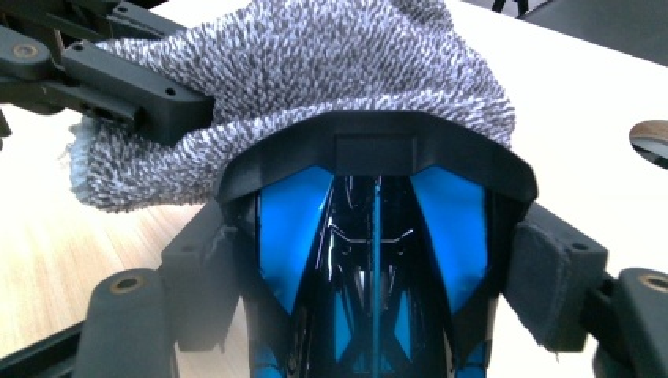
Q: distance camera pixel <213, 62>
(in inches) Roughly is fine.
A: about 4 inches
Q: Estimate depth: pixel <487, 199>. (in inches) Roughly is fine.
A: about 3 inches
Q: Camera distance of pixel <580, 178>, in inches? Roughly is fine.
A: about 9 inches
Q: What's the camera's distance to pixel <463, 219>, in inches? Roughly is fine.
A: about 3 inches
